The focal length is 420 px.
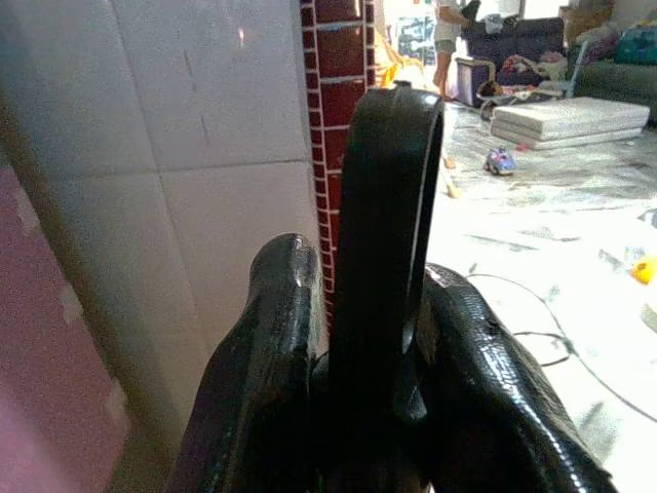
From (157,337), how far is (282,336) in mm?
631

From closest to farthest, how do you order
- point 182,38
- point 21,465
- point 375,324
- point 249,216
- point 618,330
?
point 375,324, point 21,465, point 182,38, point 249,216, point 618,330

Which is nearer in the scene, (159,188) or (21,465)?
(21,465)

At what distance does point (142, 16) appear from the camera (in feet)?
1.392

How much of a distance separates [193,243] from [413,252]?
51.8cm

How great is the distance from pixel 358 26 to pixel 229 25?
0.433ft

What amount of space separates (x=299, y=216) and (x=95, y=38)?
286 millimetres

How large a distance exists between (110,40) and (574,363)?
1288 millimetres

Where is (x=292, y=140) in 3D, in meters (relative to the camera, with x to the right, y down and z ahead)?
(-0.043, -0.119, 0.477)

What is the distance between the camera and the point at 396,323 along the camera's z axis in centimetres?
6.1

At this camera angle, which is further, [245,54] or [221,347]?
[245,54]

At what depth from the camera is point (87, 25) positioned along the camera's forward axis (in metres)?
0.428

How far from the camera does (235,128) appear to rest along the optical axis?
0.475m

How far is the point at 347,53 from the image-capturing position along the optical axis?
1.418 feet

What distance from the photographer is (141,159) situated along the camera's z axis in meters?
0.495

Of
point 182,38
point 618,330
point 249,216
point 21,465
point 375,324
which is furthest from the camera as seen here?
point 618,330

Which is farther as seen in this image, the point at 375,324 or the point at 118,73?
the point at 118,73

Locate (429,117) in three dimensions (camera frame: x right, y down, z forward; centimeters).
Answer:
(1.5, -1.9, 6.2)

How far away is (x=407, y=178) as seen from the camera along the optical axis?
6.2 centimetres

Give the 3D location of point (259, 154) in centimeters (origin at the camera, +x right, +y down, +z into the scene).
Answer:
(-8.3, -10.4, 48.7)

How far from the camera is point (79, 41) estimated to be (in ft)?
1.429

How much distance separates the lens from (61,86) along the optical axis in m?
0.456

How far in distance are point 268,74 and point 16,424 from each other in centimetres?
39.5
